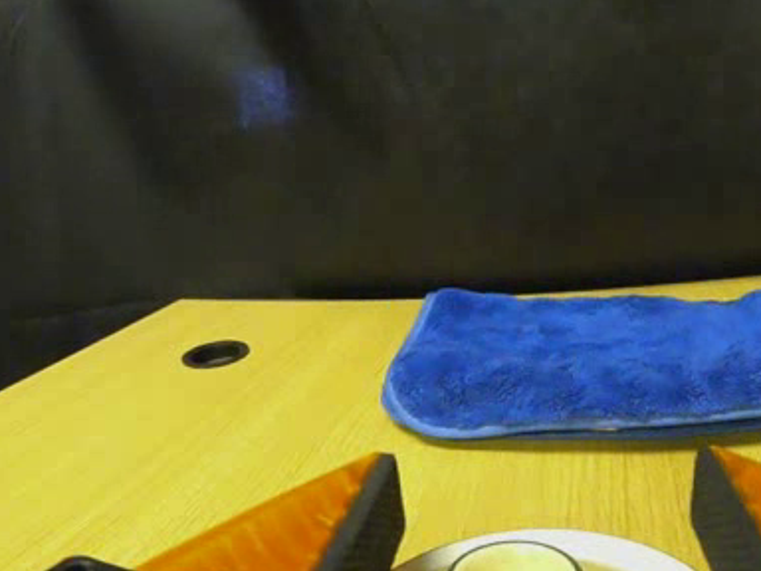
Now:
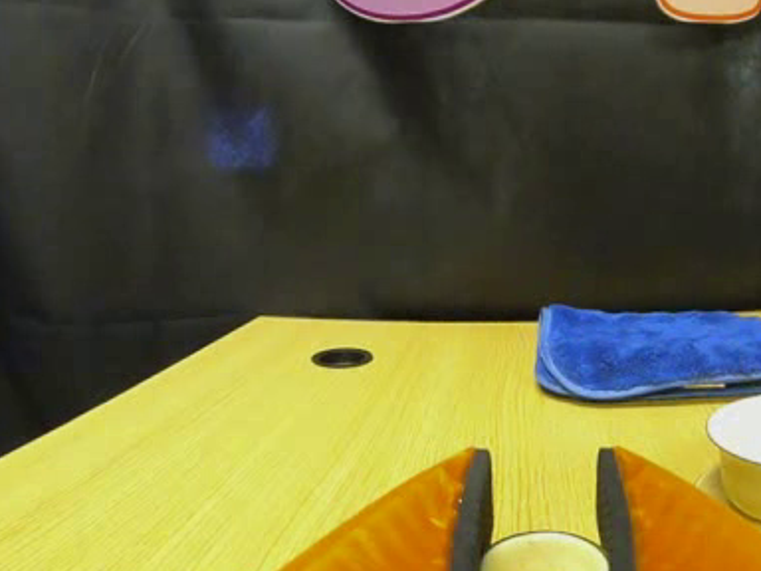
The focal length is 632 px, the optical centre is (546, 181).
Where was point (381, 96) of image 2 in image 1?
[260, 42]
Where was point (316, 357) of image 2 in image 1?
[187, 355]
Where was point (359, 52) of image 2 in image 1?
out of view
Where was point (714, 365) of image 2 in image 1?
[594, 403]
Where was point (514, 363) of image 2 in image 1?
[393, 366]
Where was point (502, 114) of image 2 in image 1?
[383, 49]
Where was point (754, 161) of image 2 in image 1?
[721, 83]
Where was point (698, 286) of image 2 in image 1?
[662, 252]
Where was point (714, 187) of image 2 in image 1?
[668, 121]
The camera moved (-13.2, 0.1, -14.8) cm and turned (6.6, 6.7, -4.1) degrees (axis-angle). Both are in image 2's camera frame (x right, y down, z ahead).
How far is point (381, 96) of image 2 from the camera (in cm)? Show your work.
In image 1: (260, 42)
Lens distortion: too large to triangulate
Depth ≈ 61.8 cm
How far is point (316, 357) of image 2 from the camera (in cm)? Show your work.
In image 1: (187, 355)
Lens distortion: too large to triangulate
Depth ≈ 51.4 cm
